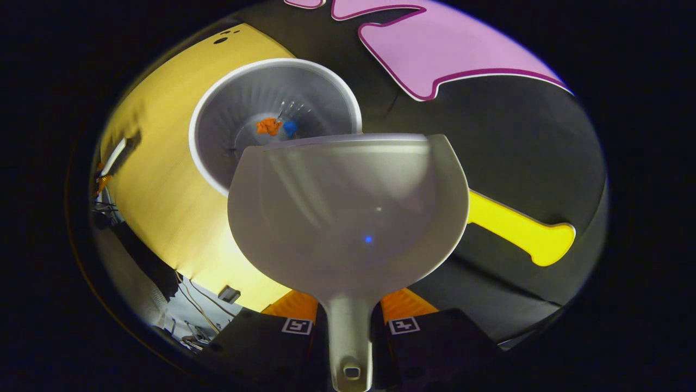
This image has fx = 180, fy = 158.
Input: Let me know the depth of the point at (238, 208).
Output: I'd estimate 5.3 inches.
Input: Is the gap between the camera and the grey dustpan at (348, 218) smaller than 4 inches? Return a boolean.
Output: false
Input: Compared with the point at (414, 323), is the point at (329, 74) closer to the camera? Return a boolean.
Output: false
